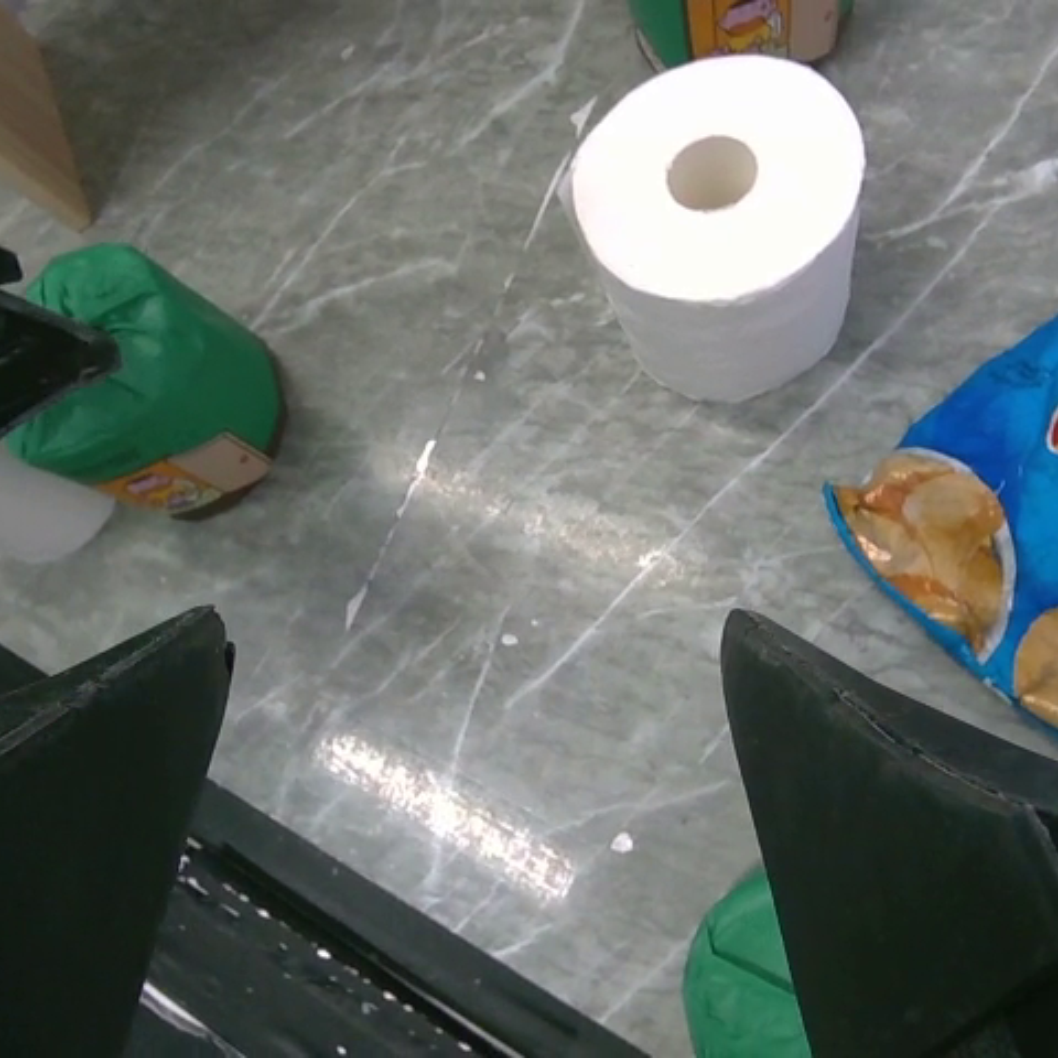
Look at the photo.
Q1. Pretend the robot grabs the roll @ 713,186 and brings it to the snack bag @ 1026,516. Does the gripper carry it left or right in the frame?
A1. right

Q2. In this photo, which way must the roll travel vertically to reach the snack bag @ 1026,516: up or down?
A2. down

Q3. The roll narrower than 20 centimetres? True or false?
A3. true

